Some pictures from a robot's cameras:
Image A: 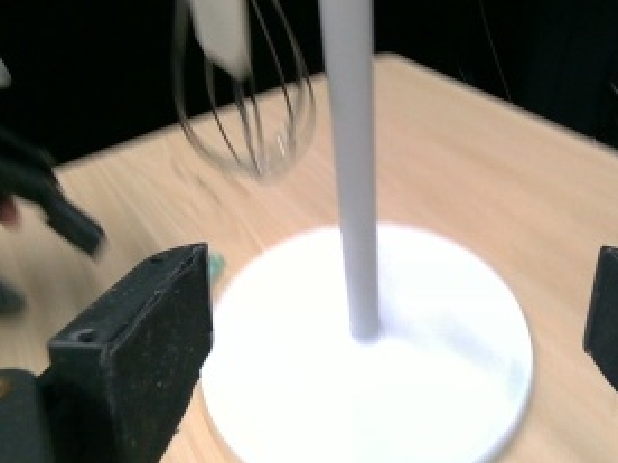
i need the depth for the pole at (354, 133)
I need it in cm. 20.6 cm.
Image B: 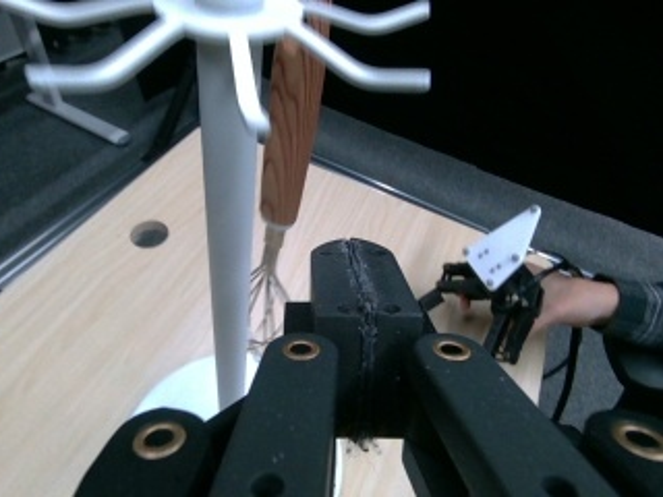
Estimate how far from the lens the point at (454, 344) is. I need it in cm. 7.5 cm.
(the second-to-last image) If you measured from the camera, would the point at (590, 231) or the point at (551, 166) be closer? The point at (590, 231).
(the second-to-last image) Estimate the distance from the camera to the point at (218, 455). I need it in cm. 27.5 cm.
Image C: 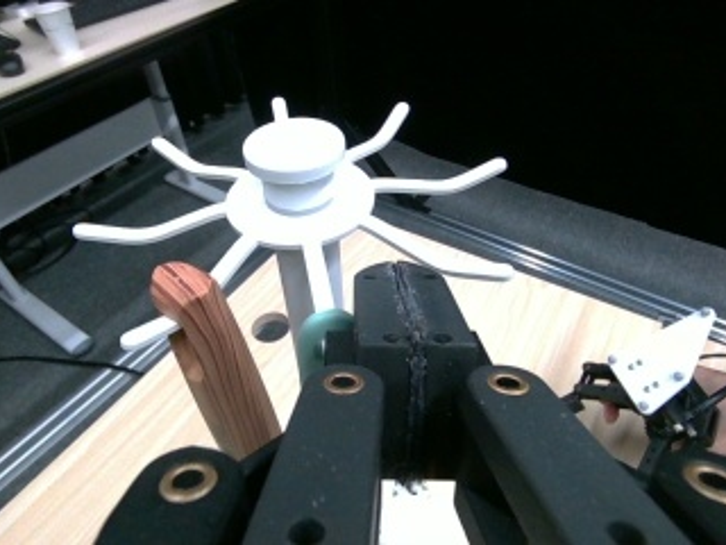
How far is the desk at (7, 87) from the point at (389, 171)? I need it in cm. 113.9 cm.
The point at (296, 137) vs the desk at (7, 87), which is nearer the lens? The point at (296, 137).
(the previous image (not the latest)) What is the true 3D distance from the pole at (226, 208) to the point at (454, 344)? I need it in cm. 11.5 cm.
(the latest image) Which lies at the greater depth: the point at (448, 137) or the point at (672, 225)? The point at (448, 137).
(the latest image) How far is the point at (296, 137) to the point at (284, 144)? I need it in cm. 0.4 cm.
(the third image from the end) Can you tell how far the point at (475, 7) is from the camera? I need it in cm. 136.3 cm.
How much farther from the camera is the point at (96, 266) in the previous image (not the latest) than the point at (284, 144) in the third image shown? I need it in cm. 42.1 cm.
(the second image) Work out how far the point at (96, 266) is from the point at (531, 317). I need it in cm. 50.1 cm.
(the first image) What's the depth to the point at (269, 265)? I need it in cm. 36.7 cm.
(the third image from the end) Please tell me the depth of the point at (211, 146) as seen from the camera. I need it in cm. 52.6 cm.
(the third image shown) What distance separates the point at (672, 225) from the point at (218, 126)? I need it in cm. 198.8 cm.
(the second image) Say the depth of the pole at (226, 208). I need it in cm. 16.8 cm.
